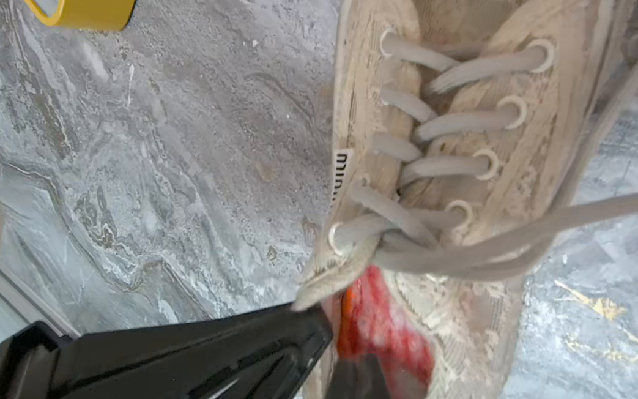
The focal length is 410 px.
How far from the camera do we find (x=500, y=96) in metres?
0.110

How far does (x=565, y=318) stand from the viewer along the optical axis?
0.561ft

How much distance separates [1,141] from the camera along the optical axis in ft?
1.330

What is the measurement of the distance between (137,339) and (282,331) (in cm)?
4.0

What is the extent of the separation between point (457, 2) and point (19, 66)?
37.4 centimetres

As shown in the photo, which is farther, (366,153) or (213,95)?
(213,95)

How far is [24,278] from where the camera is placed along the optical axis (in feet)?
1.469

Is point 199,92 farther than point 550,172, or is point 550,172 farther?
point 199,92

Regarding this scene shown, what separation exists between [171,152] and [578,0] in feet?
0.808

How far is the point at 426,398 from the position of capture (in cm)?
13.0

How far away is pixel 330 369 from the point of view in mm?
142

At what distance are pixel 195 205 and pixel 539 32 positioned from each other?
9.10 inches

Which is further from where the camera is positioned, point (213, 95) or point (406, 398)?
point (213, 95)

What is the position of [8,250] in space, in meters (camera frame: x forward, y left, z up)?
(0.455, 0.308, -0.044)

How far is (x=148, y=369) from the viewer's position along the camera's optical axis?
0.386 feet

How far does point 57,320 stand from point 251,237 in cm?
28.0

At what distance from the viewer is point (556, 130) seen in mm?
103

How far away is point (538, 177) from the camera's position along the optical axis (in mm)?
109

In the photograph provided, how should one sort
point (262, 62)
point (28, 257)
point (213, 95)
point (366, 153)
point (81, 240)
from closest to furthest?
point (366, 153) < point (262, 62) < point (213, 95) < point (81, 240) < point (28, 257)

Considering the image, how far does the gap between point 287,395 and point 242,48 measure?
0.534 ft

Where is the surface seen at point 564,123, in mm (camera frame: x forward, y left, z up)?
(103, -66, 19)

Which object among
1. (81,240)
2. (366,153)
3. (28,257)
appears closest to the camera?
(366,153)

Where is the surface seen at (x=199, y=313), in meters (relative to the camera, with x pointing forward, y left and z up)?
(0.309, 0.081, -0.071)
